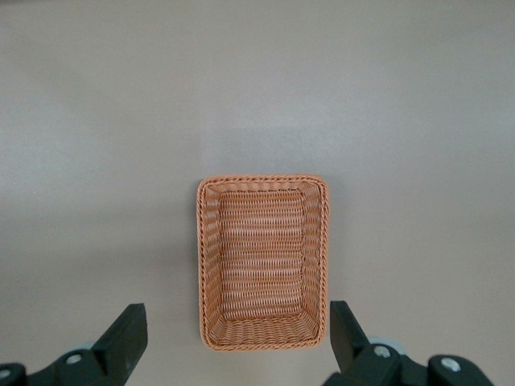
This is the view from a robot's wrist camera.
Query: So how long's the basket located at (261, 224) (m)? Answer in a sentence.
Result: It comes to about 0.340 metres.
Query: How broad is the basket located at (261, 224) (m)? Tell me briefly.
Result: Close to 0.240 metres.
